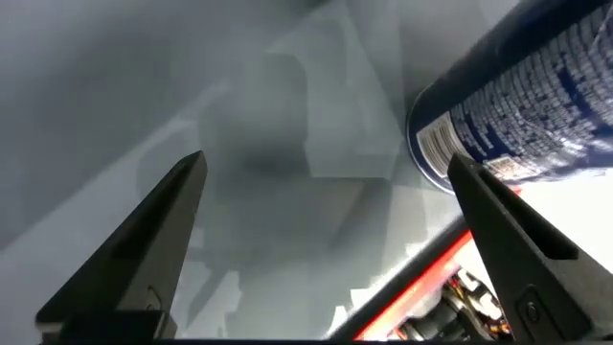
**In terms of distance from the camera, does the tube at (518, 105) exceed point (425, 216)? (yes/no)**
no

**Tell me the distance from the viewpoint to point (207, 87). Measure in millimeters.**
169 mm

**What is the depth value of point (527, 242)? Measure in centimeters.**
8.2 cm

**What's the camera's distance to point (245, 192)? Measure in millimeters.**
161 mm

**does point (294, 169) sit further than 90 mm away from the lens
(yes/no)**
yes

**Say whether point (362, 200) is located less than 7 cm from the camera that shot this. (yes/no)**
no

